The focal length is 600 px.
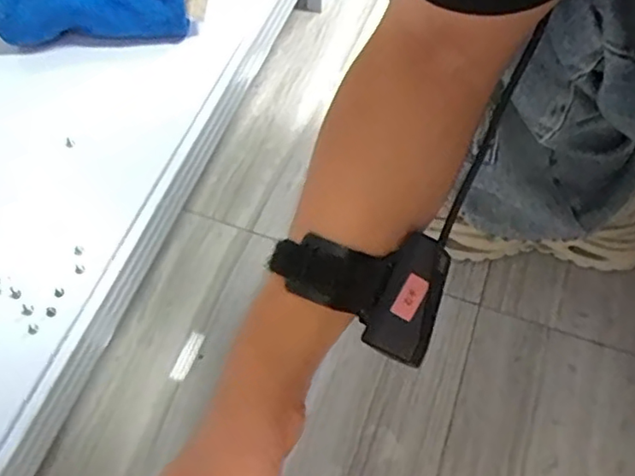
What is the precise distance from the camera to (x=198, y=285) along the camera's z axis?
633 mm

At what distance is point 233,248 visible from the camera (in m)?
0.658

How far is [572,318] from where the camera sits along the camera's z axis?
2.004 ft

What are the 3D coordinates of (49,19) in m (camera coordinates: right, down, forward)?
(-0.265, -0.217, 0.589)

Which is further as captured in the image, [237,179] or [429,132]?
[237,179]

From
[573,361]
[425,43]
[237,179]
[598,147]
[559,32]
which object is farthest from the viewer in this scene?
[237,179]

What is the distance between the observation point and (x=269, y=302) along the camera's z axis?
0.345m

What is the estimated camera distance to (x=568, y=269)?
633 mm

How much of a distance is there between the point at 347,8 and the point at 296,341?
62.4 cm

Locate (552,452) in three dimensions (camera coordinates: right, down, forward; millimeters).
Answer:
(209, 191, 546)

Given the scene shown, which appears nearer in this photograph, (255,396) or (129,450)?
(255,396)

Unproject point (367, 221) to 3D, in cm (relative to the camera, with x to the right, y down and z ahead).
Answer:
(2.8, -0.9, 33.1)

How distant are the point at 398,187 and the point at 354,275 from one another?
5.5 cm

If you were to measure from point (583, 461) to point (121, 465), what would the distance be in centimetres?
41.2

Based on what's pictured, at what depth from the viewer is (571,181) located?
20.79 inches

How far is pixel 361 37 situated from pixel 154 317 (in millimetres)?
473

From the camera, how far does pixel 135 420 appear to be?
1.860 feet

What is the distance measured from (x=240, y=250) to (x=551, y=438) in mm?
355

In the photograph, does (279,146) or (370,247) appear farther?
(279,146)

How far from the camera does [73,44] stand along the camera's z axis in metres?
0.608

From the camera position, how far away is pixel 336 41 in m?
0.812

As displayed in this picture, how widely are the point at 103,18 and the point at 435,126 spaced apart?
0.408 metres

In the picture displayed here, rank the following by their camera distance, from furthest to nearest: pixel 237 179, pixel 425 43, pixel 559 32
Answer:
pixel 237 179 > pixel 559 32 > pixel 425 43
